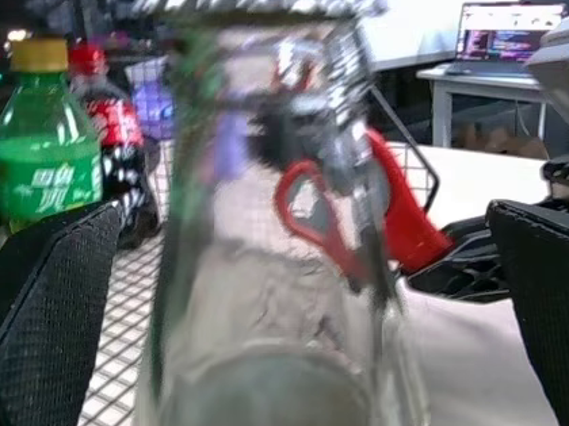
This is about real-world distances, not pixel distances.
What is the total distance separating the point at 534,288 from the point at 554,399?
0.017 m

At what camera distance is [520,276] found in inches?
3.65

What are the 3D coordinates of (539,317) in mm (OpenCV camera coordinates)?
(40, 16, 87)

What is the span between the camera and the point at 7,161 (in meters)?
0.284

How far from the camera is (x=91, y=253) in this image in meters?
0.085

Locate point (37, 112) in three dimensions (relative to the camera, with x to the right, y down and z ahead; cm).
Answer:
(-13.8, -5.6, 28.9)

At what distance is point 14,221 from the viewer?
11.72 inches

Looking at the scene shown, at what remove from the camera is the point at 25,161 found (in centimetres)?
28.4

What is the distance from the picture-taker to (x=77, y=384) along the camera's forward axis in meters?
0.077

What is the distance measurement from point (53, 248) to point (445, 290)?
177mm

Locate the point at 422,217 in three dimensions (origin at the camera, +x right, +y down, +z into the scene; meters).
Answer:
(0.053, 0.001, 0.210)

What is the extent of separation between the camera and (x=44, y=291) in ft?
0.222

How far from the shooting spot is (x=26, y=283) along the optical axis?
0.215 feet

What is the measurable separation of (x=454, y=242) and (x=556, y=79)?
7.2 centimetres

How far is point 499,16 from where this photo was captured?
5.033ft
